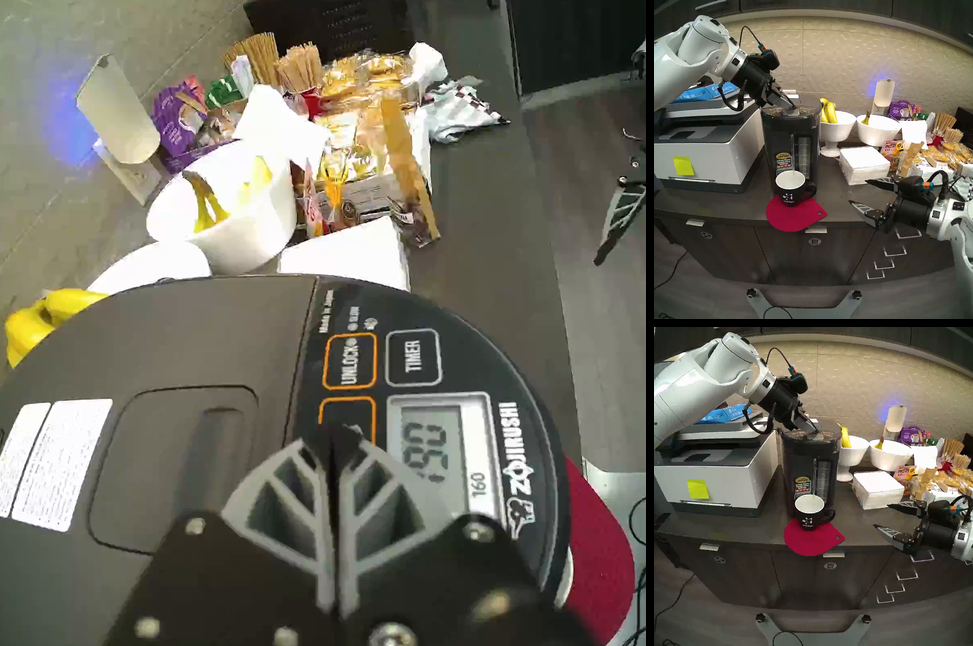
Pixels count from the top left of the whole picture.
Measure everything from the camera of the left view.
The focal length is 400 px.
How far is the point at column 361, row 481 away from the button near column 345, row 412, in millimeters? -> 31
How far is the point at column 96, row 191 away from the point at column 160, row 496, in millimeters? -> 565
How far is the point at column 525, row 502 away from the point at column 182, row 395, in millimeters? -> 117
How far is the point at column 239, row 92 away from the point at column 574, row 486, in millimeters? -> 834
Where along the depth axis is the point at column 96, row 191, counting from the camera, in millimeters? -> 549
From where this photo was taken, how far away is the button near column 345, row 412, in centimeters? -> 12
